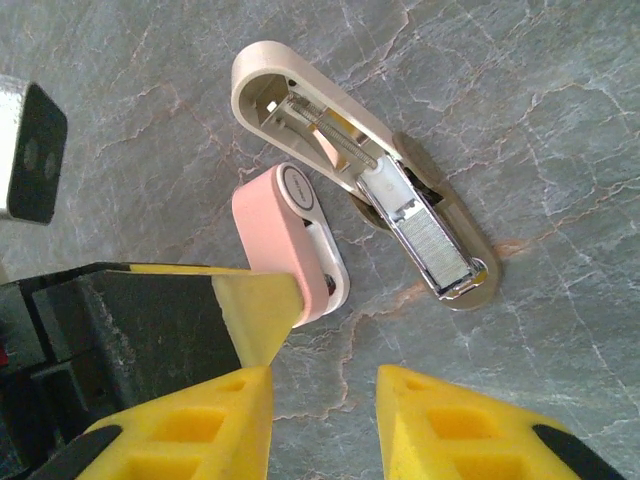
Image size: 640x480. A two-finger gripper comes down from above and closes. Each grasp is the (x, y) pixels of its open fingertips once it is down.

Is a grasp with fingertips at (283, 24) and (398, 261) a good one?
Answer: Yes

